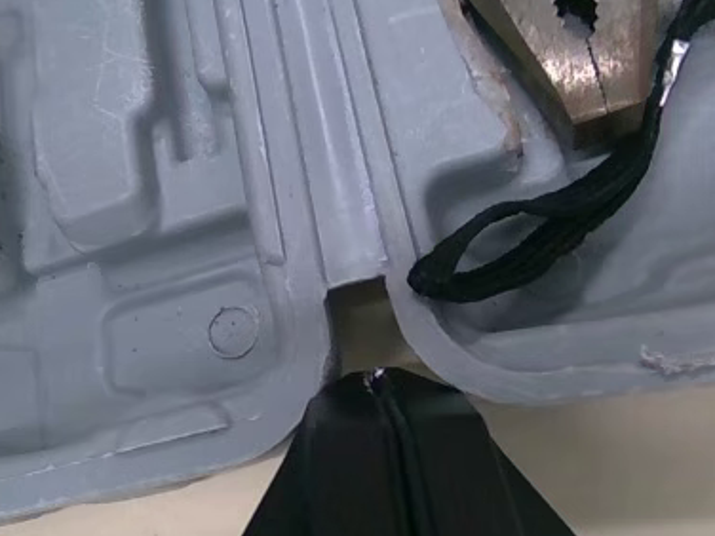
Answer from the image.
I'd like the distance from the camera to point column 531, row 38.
Approximately 10.7 cm.

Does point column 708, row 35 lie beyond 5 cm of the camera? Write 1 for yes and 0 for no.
1

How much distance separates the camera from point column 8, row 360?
Roughly 11.4 cm.

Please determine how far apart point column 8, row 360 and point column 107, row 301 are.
About 1.9 cm apart.

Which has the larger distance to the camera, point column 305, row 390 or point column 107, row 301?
Farther: point column 107, row 301

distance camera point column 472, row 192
About 10.3 cm from the camera.

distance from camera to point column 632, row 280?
About 10.1 cm from the camera.

